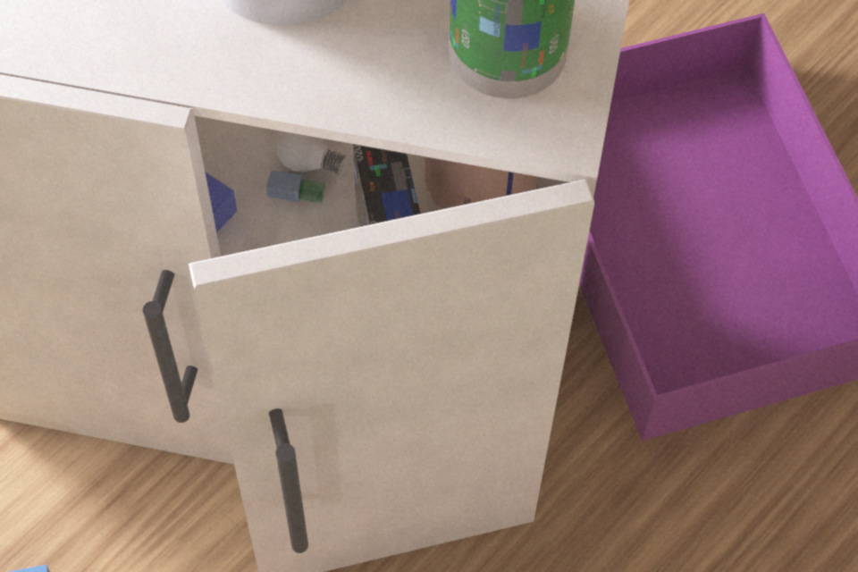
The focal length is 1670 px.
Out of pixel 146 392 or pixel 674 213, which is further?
pixel 674 213

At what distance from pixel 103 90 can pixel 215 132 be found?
0.824 feet

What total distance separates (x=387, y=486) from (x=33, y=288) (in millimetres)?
258

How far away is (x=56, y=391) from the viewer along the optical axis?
1.179 metres

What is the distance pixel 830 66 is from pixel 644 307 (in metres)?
0.292

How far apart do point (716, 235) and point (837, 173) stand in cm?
10.8

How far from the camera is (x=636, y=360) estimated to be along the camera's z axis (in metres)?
1.206

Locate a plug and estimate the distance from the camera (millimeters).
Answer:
[294, 188], 1071 millimeters

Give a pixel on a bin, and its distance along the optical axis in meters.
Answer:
(719, 232), 1.335 meters

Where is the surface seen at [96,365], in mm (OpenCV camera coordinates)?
(-224, 54, 1127)

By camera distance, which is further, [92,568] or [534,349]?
[92,568]

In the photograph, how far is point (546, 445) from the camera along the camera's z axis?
1.093m

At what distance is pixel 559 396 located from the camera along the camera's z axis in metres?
1.267

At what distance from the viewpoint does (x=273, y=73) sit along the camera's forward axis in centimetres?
86.2

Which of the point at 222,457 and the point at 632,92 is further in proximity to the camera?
the point at 632,92

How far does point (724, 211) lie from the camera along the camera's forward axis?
1.345 meters

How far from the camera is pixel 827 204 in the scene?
132.2cm

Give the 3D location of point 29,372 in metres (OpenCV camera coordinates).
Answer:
(-0.277, 0.060, 1.160)

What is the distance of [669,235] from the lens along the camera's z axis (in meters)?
1.333
